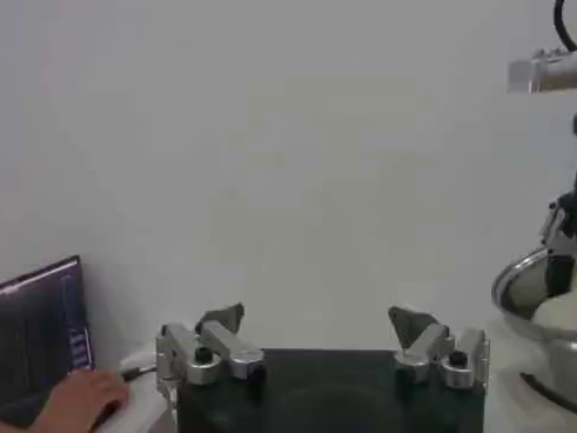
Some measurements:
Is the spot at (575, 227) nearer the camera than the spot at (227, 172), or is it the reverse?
spot at (575, 227)
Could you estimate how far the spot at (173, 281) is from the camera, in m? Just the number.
0.804
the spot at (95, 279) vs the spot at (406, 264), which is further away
spot at (95, 279)
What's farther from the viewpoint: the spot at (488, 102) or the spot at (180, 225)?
spot at (180, 225)
